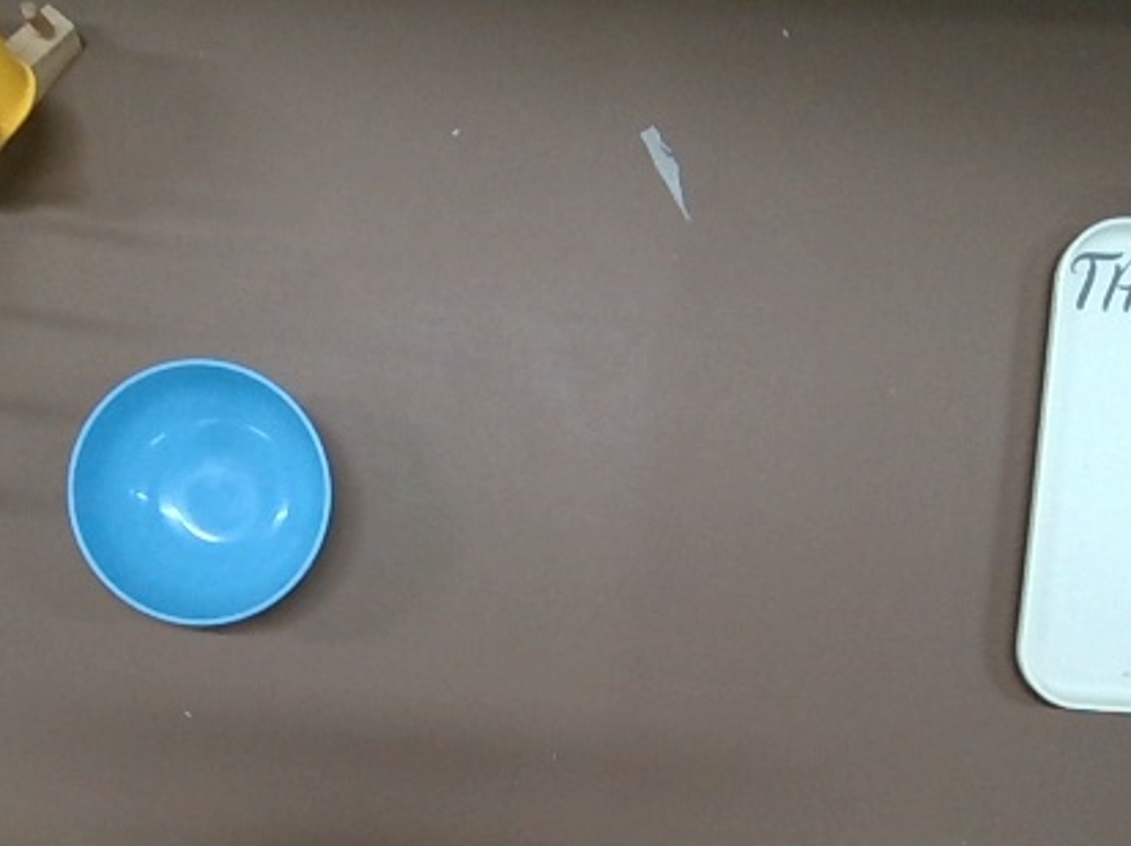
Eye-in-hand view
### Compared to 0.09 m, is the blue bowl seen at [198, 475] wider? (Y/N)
Y

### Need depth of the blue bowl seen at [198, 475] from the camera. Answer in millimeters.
575 mm

